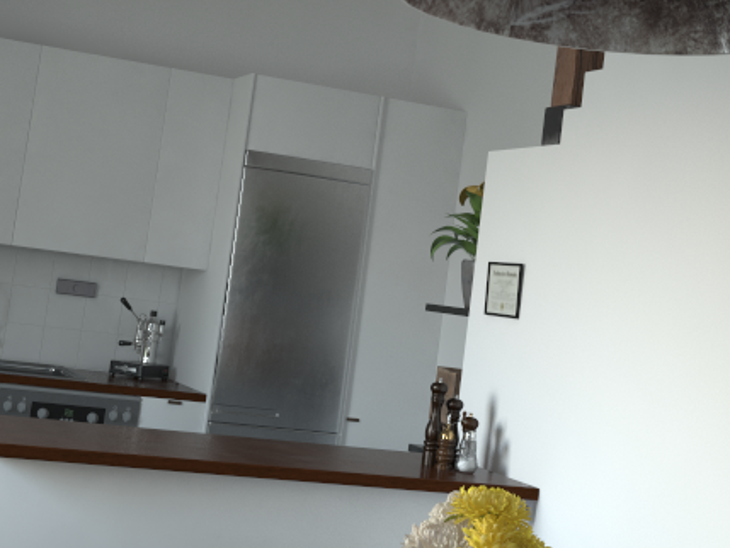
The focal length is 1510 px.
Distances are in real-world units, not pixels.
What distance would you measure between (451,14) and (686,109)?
1626mm

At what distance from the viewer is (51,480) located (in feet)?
13.9

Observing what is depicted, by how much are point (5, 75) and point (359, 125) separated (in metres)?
1.61

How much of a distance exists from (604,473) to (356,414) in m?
2.72

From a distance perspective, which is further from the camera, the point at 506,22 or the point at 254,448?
the point at 254,448

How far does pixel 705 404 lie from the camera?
395 centimetres

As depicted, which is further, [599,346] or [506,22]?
[599,346]

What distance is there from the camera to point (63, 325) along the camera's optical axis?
7.26 meters

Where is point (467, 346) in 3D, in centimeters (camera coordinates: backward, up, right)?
(-535, -25, 36)

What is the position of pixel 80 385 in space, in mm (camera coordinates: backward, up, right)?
(-6555, -474, -1220)

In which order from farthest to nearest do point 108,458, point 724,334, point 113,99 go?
point 113,99
point 108,458
point 724,334

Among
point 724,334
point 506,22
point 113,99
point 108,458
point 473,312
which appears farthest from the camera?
point 113,99

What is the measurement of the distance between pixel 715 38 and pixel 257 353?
429cm

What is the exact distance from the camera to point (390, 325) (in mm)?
7057

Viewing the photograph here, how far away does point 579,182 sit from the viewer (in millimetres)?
4721

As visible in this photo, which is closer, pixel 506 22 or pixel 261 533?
pixel 506 22

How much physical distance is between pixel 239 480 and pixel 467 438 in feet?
2.74

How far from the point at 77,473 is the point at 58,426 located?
19.4 inches

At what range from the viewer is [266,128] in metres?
6.80

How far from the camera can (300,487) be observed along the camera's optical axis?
14.8 ft

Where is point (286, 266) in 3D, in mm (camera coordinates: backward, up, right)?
(-6835, 37, -353)

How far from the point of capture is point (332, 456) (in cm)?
487

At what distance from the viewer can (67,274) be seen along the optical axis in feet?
23.8
